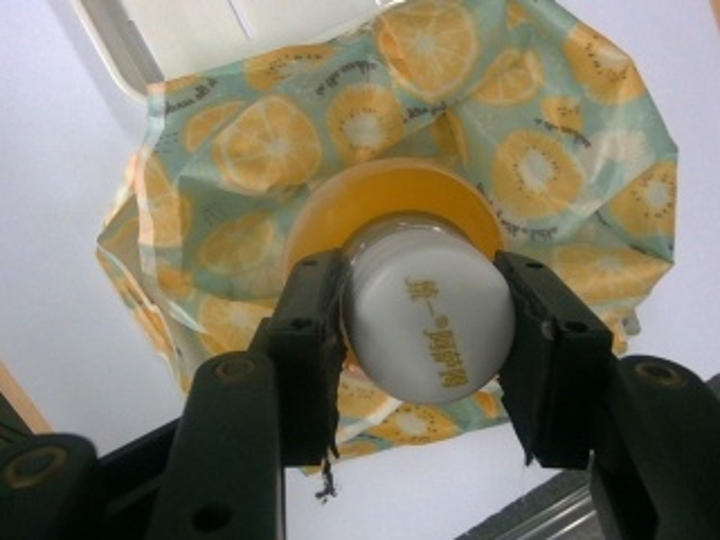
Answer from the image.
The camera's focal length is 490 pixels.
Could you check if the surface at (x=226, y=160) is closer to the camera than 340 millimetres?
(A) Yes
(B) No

(A) Yes

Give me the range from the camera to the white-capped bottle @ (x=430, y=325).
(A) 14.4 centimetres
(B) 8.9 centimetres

(B) 8.9 centimetres

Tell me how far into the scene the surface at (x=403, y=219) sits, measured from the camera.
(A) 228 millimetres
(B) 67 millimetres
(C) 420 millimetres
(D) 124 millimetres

(D) 124 millimetres

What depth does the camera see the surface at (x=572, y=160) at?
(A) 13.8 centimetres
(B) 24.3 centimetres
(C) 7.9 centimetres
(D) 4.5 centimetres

(B) 24.3 centimetres

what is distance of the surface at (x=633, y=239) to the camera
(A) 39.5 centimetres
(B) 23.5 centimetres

(B) 23.5 centimetres

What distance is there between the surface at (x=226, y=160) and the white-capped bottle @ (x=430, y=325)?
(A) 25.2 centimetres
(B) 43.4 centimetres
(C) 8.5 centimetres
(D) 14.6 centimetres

(D) 14.6 centimetres

